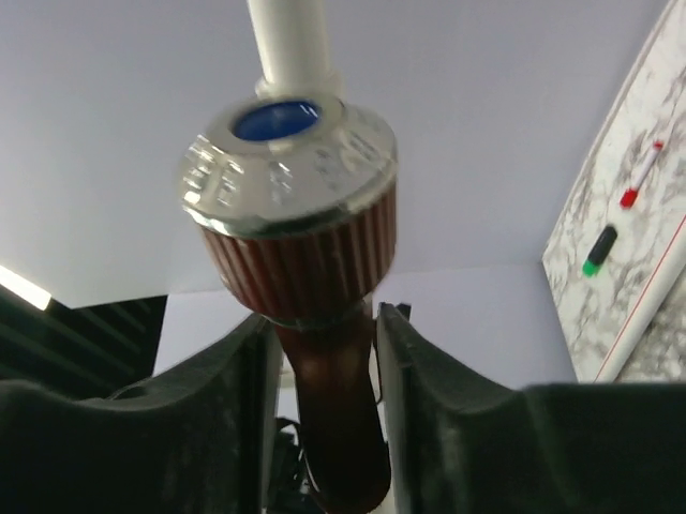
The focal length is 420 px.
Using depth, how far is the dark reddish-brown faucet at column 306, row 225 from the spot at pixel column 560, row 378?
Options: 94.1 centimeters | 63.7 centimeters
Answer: 94.1 centimeters
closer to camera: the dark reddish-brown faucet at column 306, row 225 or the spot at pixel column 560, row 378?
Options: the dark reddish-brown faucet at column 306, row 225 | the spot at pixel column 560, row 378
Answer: the dark reddish-brown faucet at column 306, row 225
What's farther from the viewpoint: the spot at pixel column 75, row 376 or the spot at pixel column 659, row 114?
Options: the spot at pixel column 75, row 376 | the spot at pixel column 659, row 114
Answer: the spot at pixel column 75, row 376
